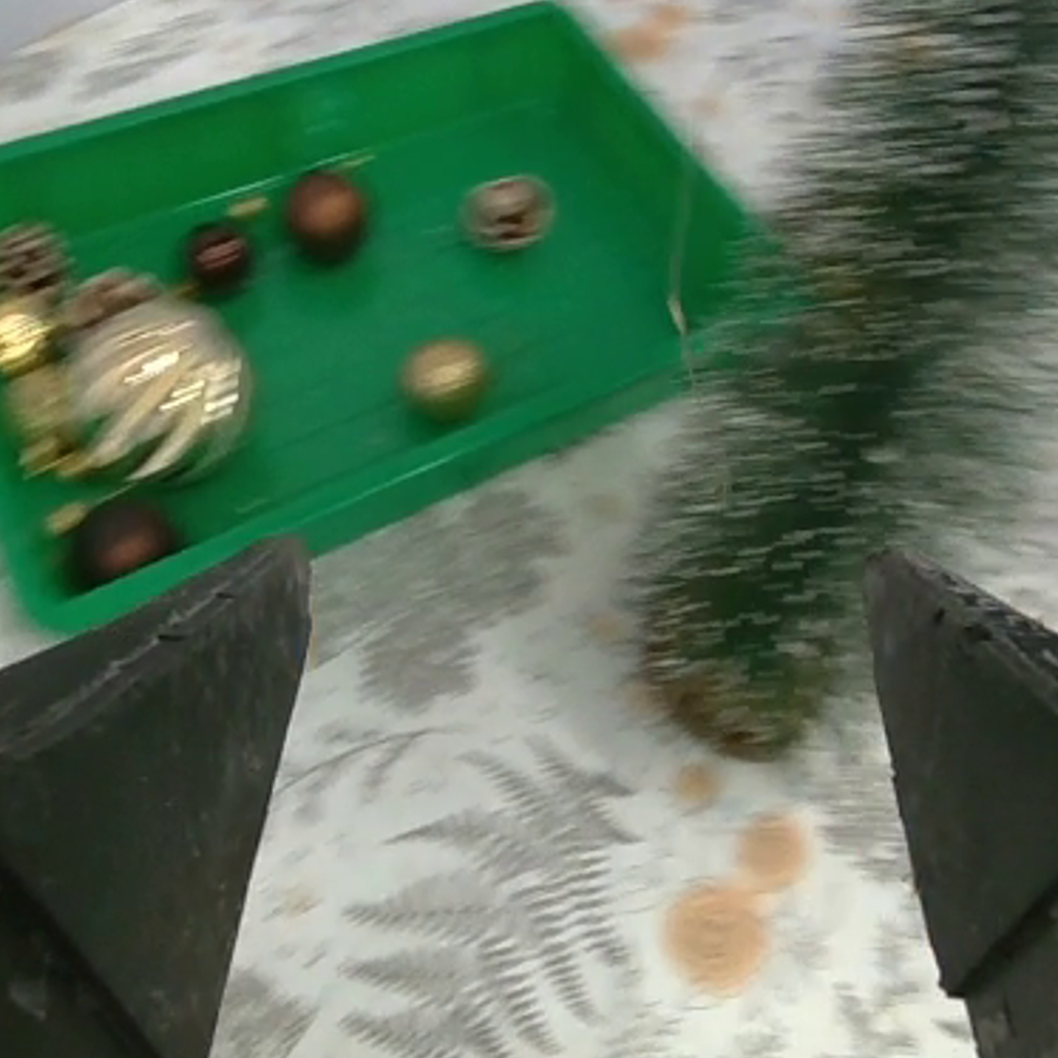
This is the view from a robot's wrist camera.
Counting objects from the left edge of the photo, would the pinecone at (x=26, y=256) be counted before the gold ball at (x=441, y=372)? Yes.
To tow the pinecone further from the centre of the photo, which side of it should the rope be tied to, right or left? Left.
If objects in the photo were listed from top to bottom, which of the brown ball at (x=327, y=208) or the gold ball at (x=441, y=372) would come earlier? The brown ball.
